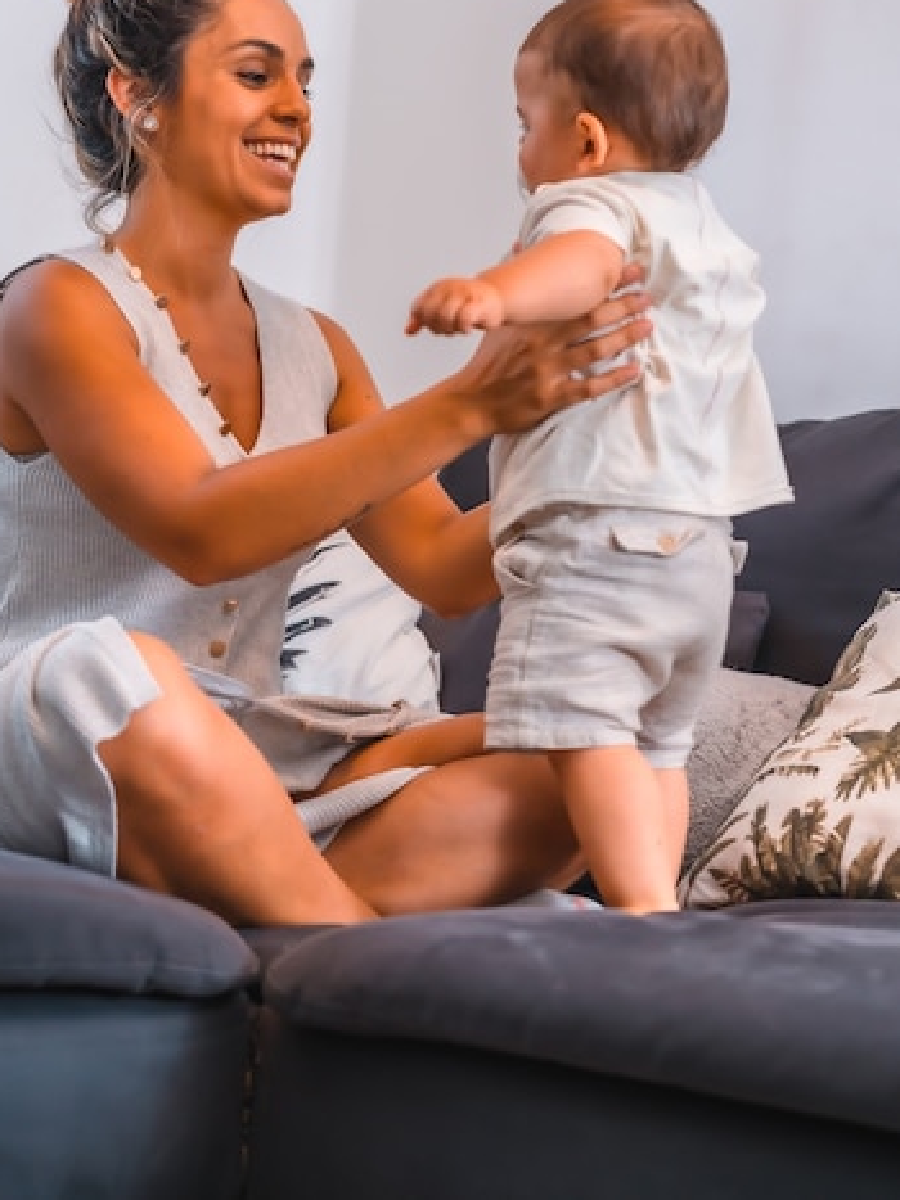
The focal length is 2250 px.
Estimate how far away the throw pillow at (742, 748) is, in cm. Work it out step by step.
Endpoints: (790, 680), (684, 871)
Physical size ~ 21.8 cm
Apparent size = sqrt((790 - 684)**2 + (871 - 680)**2) = 218 px
Depth = focal length * physical size / apparent size = 2250 * 21.8 / 218 = 225.0 cm
